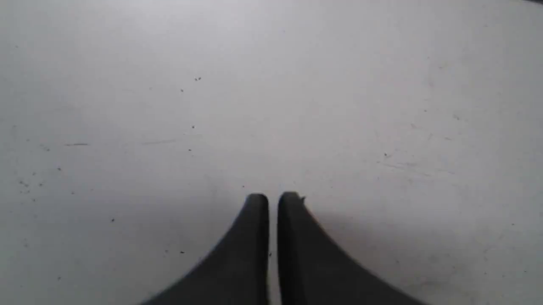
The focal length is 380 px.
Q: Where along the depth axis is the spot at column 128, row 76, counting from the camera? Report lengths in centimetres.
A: Around 16.5 cm.
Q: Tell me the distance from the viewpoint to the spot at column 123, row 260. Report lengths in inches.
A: Around 7.0 in.
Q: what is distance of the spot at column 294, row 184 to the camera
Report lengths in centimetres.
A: Around 17.9 cm.
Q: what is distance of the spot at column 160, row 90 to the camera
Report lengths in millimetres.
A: Around 167 mm.
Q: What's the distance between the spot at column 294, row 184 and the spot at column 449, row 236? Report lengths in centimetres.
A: Around 8.1 cm.
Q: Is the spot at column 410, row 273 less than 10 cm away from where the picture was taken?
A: Nope.
